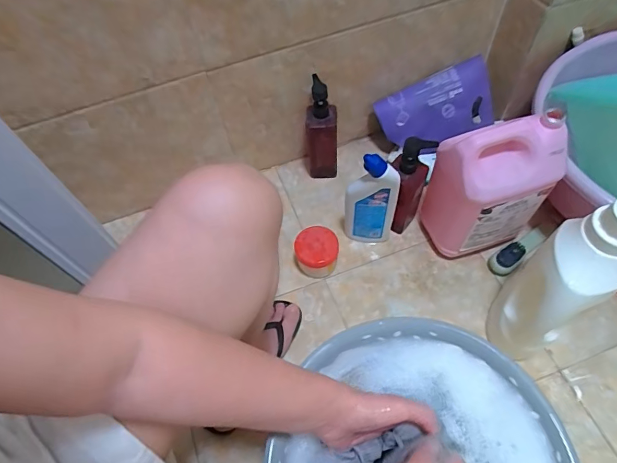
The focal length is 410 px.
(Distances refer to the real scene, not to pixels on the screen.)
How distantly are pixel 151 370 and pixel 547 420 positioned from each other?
0.380m

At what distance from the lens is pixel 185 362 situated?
0.934 ft

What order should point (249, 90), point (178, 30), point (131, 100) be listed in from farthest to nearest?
point (249, 90) > point (131, 100) > point (178, 30)

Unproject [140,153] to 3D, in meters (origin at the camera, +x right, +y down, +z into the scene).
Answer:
(-0.249, -0.116, 0.614)

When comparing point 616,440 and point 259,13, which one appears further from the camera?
point 616,440

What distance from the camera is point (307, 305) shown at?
0.690m

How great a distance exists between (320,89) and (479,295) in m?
0.415

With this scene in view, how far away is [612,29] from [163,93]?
2.272 feet

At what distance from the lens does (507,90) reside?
2.381ft

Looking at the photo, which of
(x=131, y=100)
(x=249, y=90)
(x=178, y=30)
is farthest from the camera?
(x=249, y=90)

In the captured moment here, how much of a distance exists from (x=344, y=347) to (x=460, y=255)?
0.332 meters

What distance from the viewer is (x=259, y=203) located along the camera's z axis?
337 millimetres

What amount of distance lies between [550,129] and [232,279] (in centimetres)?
46.5

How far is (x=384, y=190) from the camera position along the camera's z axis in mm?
623

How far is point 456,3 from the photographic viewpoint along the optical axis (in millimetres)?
627

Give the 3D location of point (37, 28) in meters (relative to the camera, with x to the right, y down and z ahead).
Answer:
(-0.264, -0.198, 0.403)

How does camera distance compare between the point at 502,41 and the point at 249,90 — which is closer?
the point at 249,90

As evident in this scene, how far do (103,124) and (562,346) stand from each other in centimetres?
73.7

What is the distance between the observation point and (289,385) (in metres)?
0.346

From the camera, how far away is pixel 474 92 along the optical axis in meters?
0.707

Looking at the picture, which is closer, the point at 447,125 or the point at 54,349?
the point at 54,349

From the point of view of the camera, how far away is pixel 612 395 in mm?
593

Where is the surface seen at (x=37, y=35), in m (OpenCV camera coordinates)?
(-0.269, -0.194, 0.410)
